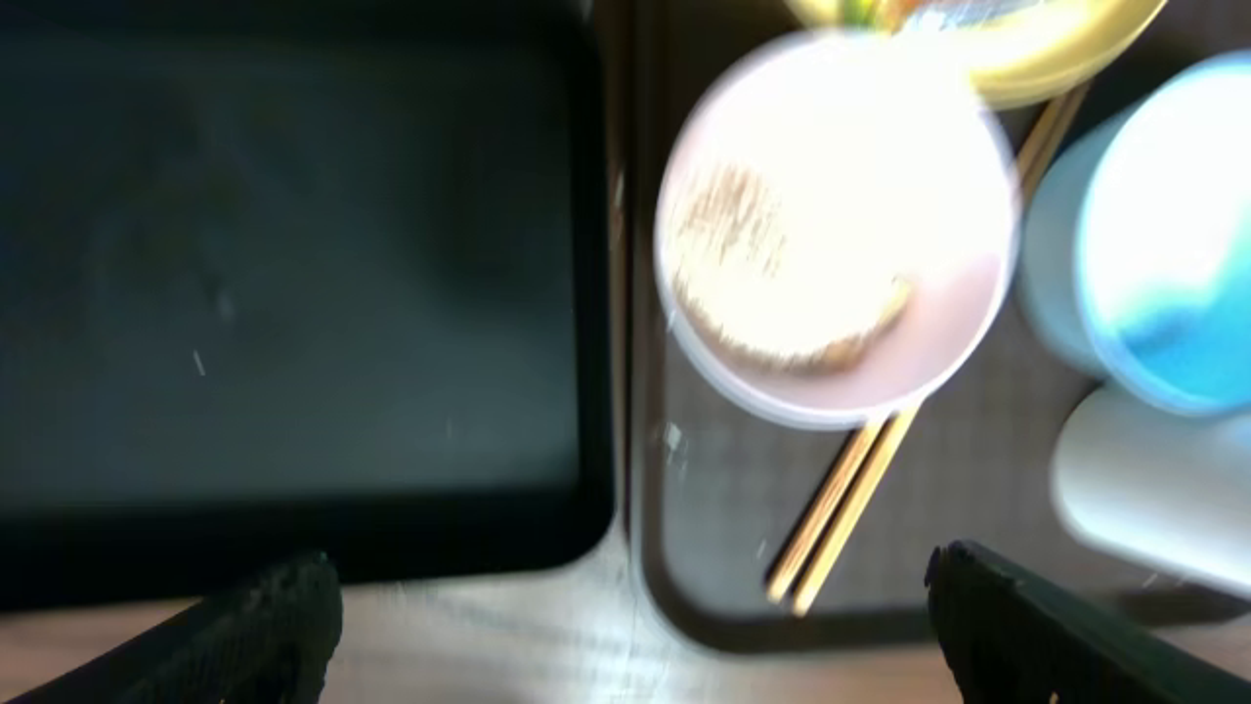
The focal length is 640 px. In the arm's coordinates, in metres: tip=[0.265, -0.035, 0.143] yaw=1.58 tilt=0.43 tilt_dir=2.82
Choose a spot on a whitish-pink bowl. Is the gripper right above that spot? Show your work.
Whitish-pink bowl: pixel (919, 216)
Where the gripper would land: (570, 420)
Error right in the image ≈ 0.125 m
Error up in the image ≈ 0.078 m
Image right, in the arm's axes = (cos(yaw), sin(yaw)) = (cos(1.58), sin(1.58)) = (-0.009, 1.000)
Image up, in the arm's axes = (-sin(yaw), cos(yaw)) = (-1.000, -0.009)
Move = error right × image right + error up × image up = 0.125 × (-0.009, 1.000) + 0.078 × (-1.000, -0.009) = (-0.079, 0.124) m
New position = tip + move = (0.265, -0.035) + (-0.079, 0.124) = (0.186, 0.089) m
Length of the move = √((-0.079)² + 0.124²) = 0.147 m
Lined up (within 0.02 m)? 0.147 ≥ 0.02, so no
